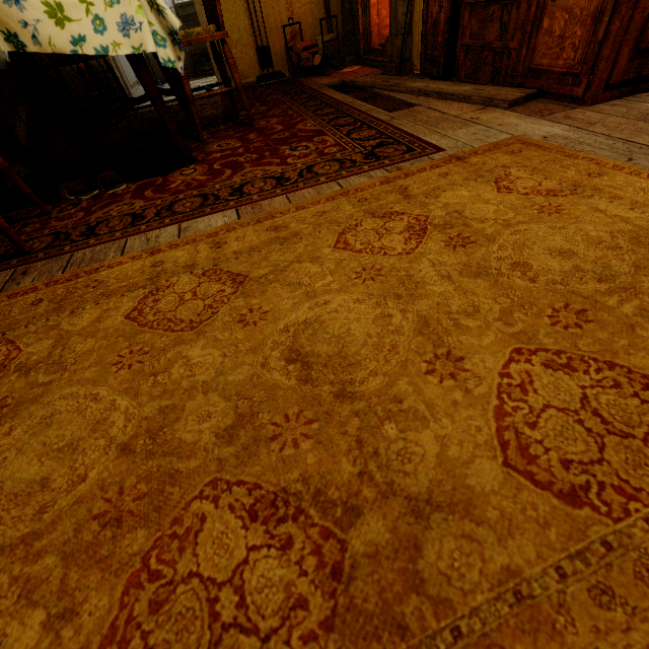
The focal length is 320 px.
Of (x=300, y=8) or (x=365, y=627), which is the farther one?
(x=300, y=8)

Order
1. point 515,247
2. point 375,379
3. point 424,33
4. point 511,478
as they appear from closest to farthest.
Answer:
point 511,478 < point 375,379 < point 515,247 < point 424,33

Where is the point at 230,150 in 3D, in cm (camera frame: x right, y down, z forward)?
(-61, -114, 212)

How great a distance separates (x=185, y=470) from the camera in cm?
61

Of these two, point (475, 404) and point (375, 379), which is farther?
point (375, 379)

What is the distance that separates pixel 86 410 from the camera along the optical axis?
29.6 inches

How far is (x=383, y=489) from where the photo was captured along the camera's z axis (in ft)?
1.77

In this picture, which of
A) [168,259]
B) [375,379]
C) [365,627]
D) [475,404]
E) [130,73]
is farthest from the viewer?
[130,73]

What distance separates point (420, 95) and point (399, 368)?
260cm

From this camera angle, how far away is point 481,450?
0.56 meters

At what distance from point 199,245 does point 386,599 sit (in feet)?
3.90

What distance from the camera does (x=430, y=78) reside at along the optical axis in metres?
2.86

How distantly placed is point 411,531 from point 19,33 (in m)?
2.25

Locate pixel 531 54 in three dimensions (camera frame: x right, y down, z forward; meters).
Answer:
(1.26, -1.64, 1.97)

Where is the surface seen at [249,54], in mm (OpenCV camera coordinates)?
(-928, -3364, 4039)

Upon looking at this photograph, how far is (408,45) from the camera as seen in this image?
10.0 ft

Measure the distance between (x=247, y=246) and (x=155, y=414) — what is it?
0.68 metres

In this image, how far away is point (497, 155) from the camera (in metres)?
1.43

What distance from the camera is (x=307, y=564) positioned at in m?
0.48

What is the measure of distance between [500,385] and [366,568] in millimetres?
408

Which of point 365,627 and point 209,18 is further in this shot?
point 209,18

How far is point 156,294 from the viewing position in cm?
105

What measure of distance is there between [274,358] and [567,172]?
4.29ft
